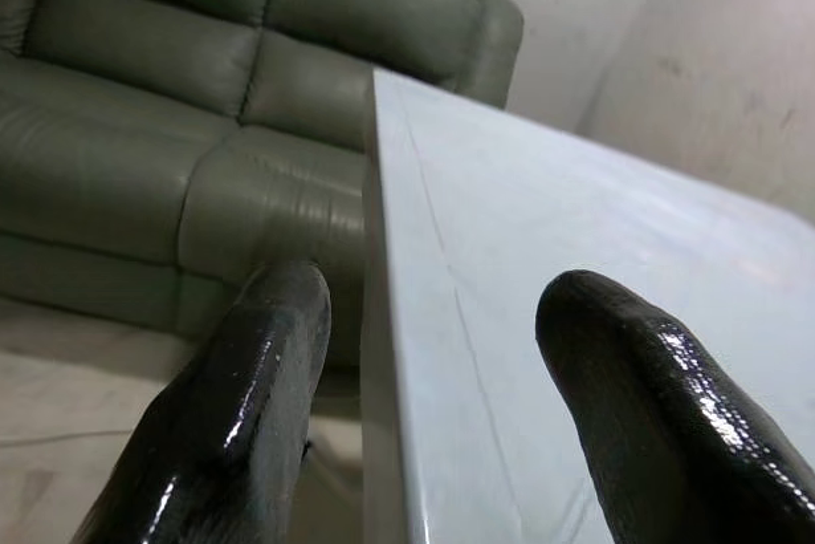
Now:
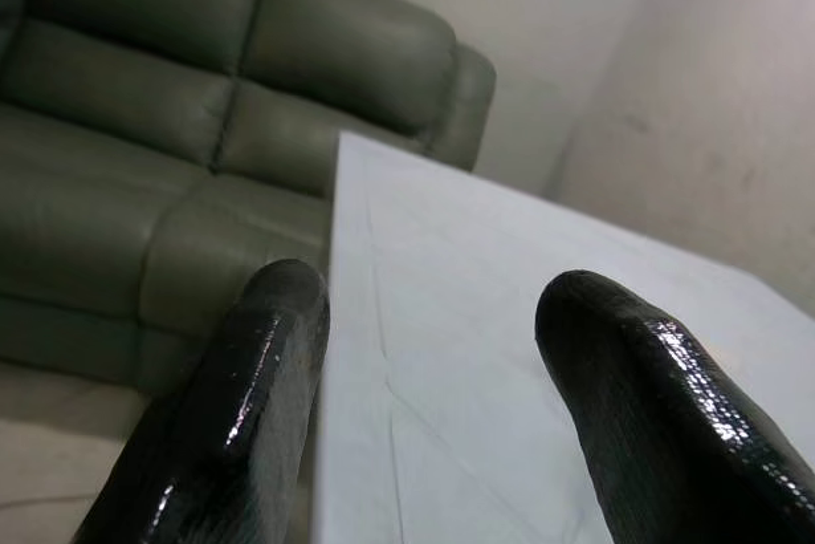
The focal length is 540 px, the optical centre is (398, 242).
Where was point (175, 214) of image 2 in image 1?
[208, 162]
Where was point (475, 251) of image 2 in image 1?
[512, 178]
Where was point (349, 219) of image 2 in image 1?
[387, 145]
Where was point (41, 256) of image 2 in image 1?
[82, 204]
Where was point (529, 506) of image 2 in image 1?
hidden
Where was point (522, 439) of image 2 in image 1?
hidden
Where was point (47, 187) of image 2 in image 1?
[83, 137]
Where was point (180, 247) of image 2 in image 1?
[215, 193]
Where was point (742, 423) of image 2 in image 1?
on the gripper
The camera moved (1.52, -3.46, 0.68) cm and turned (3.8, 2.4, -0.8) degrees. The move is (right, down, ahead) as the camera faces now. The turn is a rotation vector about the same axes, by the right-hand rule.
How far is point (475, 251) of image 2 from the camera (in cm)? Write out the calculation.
Match in image 1: (512, 178)
Lens distortion: small
Corrected for the turn = (512, 178) rotated by (-3.8, -2.4, 0.8) degrees = (489, 216)
Shift in y = 216 - 251 = -35 px
Pixels from centre = 216 - 242 = -26 px
Depth = (focal length * move down - pixels from centre * move ahead) / shift = (540 * (-3.46) - (-26) * 0.68) / (-35) = (-1868.4 - (-17.68)) / (-35) = -1850.72 / (-35) = 52.9 cm
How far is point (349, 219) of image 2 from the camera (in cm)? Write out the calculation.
Match in image 1: (387, 145)
Lens distortion: small
Corrected for the turn = (387, 145) rotated by (-3.8, -2.4, 0.8) degrees = (366, 181)
Shift in y = 181 - 219 = -38 px
Pixels from centre = 181 - 242 = -61 px
Depth = (focal length * move down - pixels from centre * move ahead) / shift = (540 * (-3.46) - (-61) * 0.68) / (-38) = (-1868.4 - (-41.48)) / (-38) = -1826.92 / (-38) = 48.1 cm
